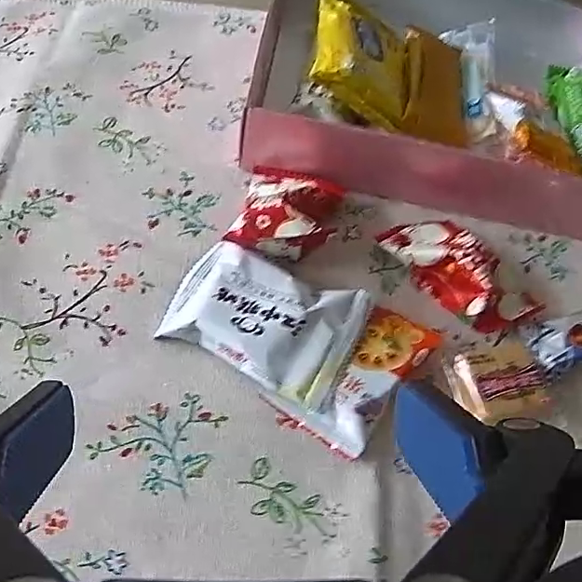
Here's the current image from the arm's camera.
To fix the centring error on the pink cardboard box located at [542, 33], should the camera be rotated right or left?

right

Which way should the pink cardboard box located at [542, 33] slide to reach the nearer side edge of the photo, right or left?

right

